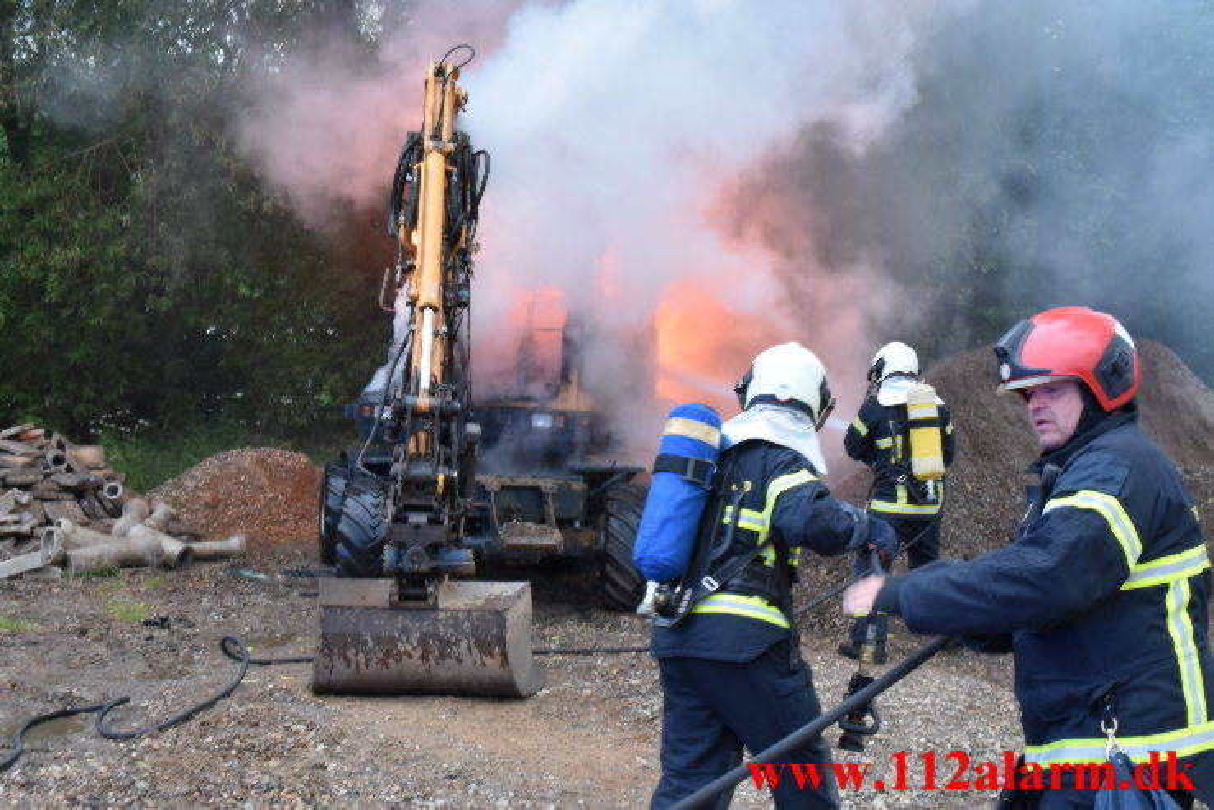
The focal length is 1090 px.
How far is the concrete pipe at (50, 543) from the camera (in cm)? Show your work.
Edge pixels: (50, 526), (53, 565)
Physical size ~ 34.6 cm
Apparent size = sqrt((53 - 50)**2 + (565 - 526)**2) = 39 px
Depth = focal length * physical size / apparent size = 1090 * 34.6 / 39 = 967.0 cm
